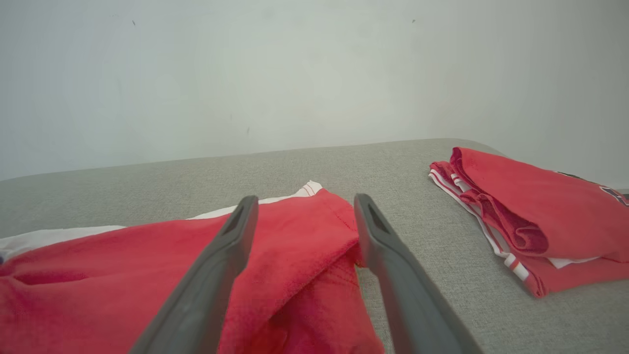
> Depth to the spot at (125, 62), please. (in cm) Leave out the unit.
52
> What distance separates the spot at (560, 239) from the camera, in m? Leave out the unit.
0.18
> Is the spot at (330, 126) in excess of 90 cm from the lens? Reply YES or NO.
NO
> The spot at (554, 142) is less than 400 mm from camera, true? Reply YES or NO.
NO
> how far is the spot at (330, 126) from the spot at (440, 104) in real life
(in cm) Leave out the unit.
27
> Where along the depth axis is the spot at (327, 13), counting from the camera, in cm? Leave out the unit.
49
